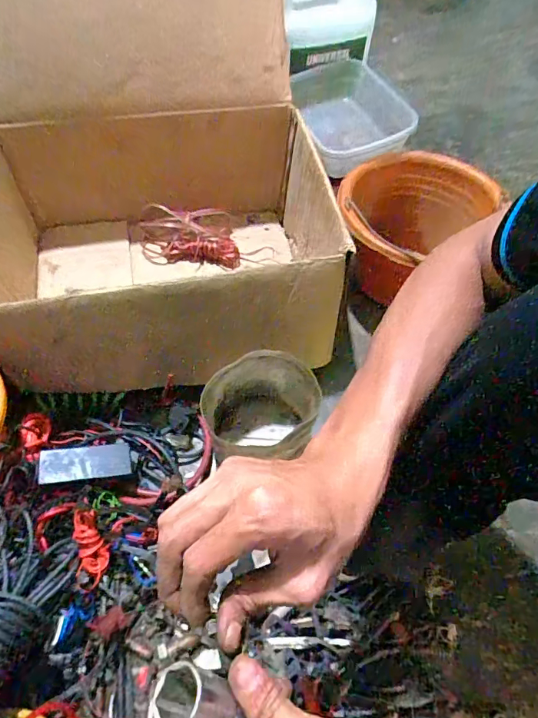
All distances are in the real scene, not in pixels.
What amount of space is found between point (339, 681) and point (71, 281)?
726mm

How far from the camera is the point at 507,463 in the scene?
54.1 centimetres

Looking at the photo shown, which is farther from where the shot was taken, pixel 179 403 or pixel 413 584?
pixel 179 403

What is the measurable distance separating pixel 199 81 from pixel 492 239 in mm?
624

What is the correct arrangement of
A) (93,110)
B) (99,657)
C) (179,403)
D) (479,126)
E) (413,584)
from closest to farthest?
1. (99,657)
2. (413,584)
3. (179,403)
4. (93,110)
5. (479,126)

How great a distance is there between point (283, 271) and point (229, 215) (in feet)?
1.126

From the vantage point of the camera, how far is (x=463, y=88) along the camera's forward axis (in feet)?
3.764

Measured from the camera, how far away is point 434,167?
766 millimetres

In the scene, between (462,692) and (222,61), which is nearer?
(462,692)

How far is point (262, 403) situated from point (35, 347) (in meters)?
0.320

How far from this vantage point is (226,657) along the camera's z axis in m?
0.220

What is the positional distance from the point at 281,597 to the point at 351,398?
144 millimetres

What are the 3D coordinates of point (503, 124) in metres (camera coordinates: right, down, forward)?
(0.555, -0.559, 1.132)

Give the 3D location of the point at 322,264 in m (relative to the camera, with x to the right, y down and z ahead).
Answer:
(0.065, -0.117, 0.566)

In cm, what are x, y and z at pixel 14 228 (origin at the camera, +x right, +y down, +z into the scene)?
(-42.8, -21.8, 73.0)

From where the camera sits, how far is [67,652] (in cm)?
48.5

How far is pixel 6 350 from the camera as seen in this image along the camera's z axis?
0.541 m

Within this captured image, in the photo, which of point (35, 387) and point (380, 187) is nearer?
point (35, 387)

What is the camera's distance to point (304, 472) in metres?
0.260

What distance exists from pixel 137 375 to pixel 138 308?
11.0 centimetres

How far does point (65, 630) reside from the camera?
0.499 meters

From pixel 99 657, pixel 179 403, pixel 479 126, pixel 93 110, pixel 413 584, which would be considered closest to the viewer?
pixel 99 657

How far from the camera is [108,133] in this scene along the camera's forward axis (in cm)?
78.6
